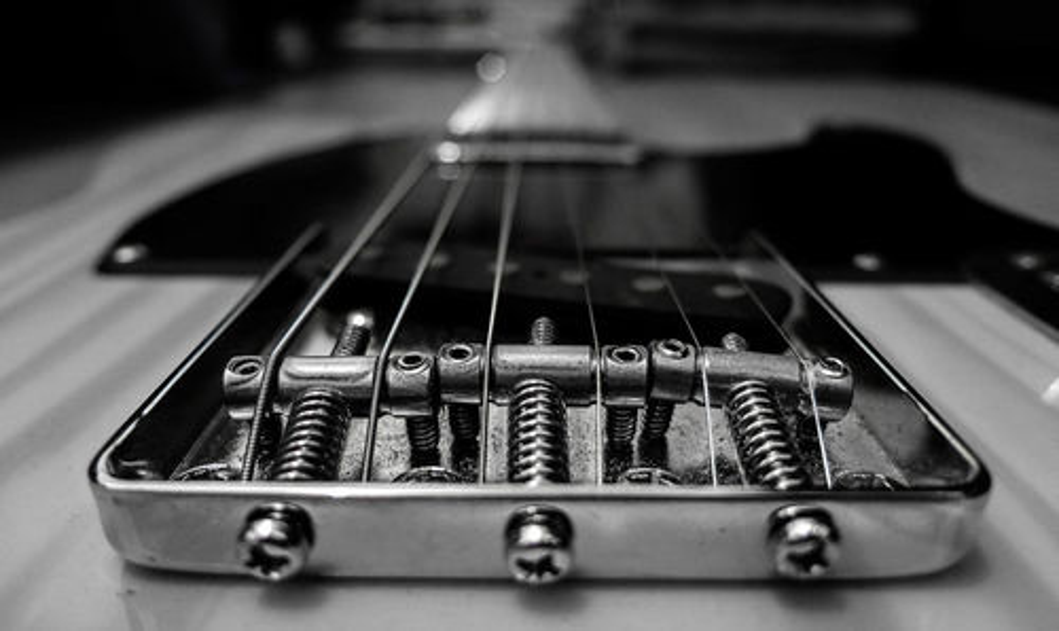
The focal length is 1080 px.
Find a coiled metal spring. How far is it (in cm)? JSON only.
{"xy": [763, 437], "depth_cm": 9.8}
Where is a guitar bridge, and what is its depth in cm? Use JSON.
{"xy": [536, 416], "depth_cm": 10.0}
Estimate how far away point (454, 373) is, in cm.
10.6
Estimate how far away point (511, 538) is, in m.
0.09
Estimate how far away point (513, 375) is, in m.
0.11
